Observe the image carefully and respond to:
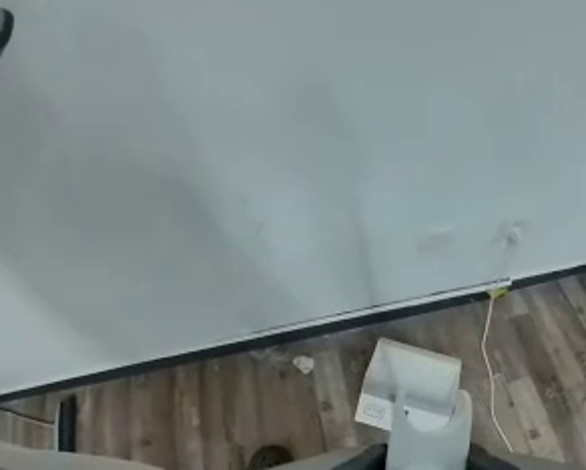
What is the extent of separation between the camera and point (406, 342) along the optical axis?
885mm

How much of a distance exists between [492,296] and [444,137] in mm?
664

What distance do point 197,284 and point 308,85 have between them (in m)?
0.514

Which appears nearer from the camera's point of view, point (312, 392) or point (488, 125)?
point (488, 125)

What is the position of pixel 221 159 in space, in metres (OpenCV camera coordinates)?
(-0.119, -0.123, 0.544)

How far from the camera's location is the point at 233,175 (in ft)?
1.861

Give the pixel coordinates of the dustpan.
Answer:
(408,378)

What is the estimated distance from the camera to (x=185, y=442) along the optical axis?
2.871 ft

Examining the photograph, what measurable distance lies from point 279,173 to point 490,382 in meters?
0.826

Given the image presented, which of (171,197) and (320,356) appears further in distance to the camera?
(320,356)

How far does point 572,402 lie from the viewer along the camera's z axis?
56.6 cm

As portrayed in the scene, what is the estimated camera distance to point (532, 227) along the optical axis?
2.144 ft

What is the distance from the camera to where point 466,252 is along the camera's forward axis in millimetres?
728

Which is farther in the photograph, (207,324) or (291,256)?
(207,324)

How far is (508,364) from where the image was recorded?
28.54 inches

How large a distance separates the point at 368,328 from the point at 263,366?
36.2cm

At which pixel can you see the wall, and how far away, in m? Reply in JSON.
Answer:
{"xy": [392, 39], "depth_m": 0.398}

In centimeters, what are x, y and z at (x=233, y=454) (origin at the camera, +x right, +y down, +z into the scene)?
(-22.5, 62.3, 81.3)

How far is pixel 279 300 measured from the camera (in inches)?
33.24
